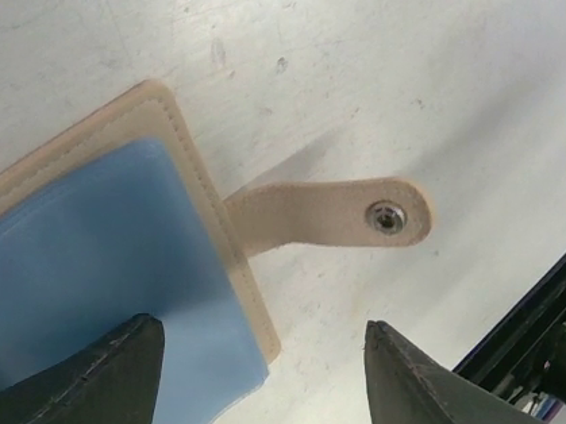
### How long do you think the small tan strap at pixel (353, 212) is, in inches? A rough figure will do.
approx. 2 inches

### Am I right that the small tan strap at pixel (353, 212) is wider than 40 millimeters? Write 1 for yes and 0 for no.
0

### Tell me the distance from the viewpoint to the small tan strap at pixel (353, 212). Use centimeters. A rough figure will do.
approx. 16 centimeters

